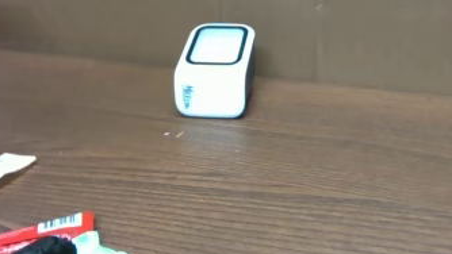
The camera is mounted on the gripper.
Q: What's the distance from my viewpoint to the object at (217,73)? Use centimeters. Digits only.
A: 53.5
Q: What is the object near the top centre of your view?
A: A small white box-shaped device with a dark-rimmed square on top
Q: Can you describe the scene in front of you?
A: I'm looking at a dark brown wood-grain surface with a plain brown backdrop behind it. A small white device-like object with a dark-rimmed square on top stands near the back. Part of a red and white item with a barcode is visible at the lower left, along with a scrap of something white at the left edge.
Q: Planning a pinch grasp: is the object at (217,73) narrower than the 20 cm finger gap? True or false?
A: true
